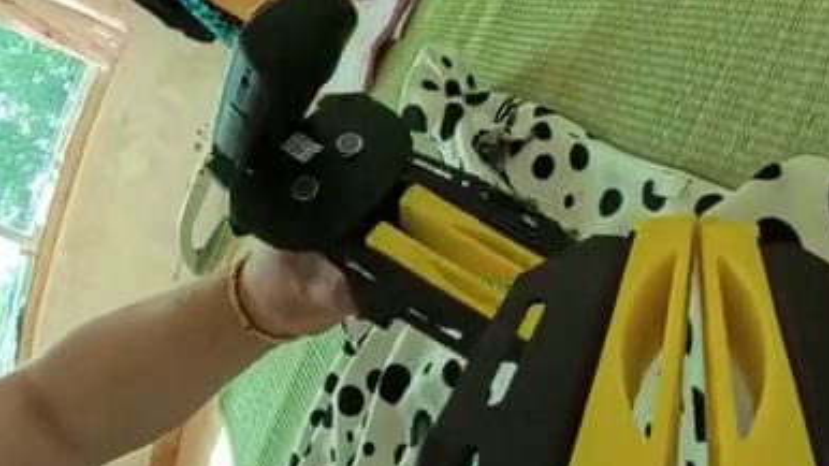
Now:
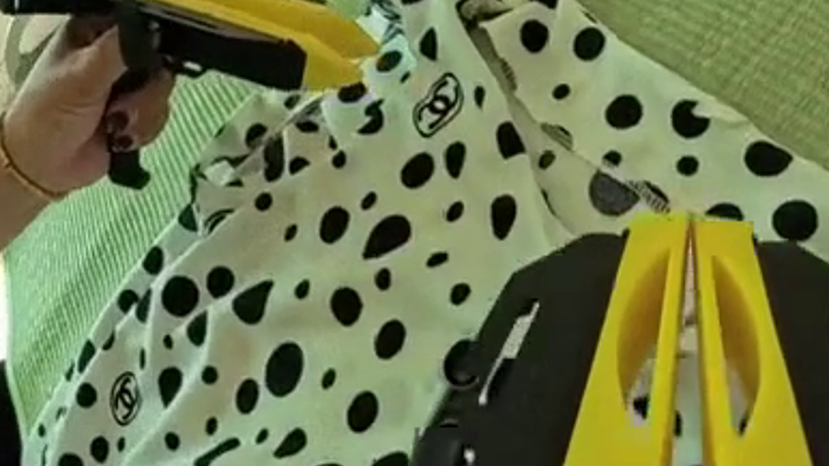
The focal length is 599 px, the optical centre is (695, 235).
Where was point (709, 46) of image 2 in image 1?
[666, 117]
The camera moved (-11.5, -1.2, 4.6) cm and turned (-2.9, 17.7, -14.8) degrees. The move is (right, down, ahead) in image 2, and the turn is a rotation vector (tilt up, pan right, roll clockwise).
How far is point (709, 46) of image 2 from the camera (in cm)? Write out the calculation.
Same point in image 1: (666, 117)
Lens distortion: small
Corrected for the turn = (666, 117) rotated by (2.9, -17.7, 14.8) degrees = (511, 49)
Disparity in x = 511 - 709 = -198 px
Pixels from centre = 511 - 695 = -184 px
Depth = (focal length × move right - pixels from centre × move ahead) / disparity = (599 × (-11.5) - (-184) × 4.6) / (-198) = (-6888.5 - (-846.4)) / (-198) = -6042.1 / (-198) = 30.5 cm
